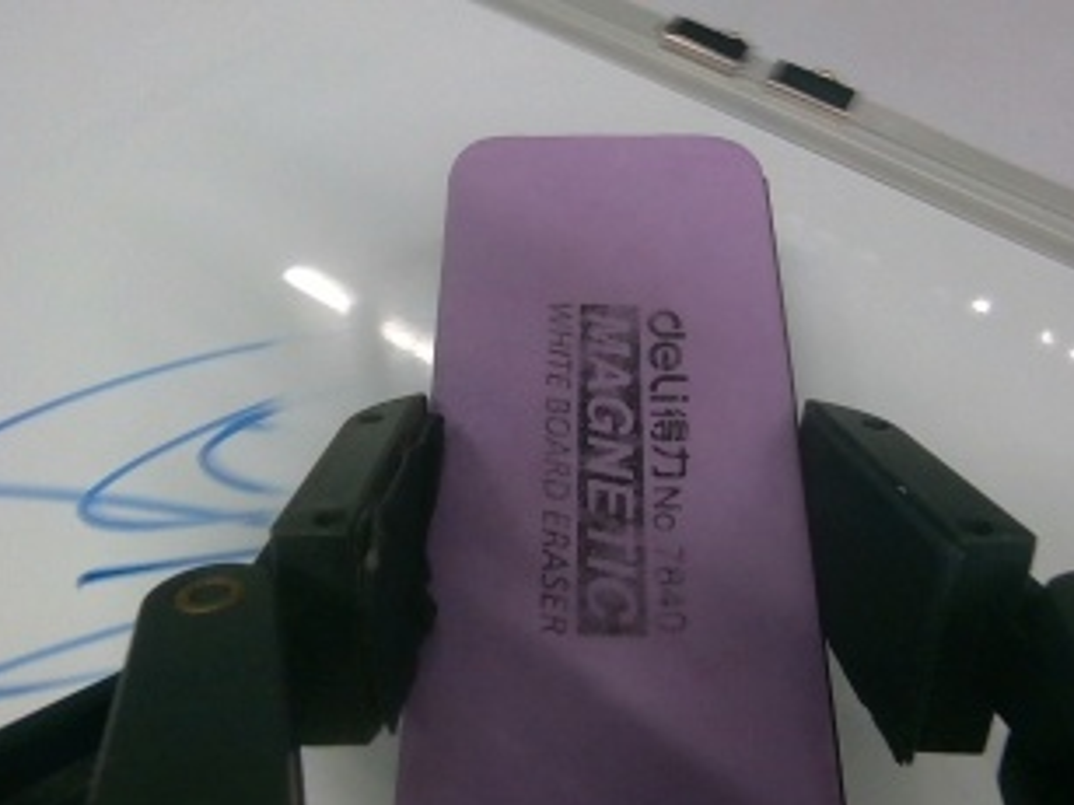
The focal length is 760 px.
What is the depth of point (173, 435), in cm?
13.1
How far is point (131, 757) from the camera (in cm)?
4.8
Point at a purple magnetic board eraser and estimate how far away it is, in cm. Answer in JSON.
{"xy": [617, 712], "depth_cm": 8.0}
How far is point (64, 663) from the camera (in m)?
0.116
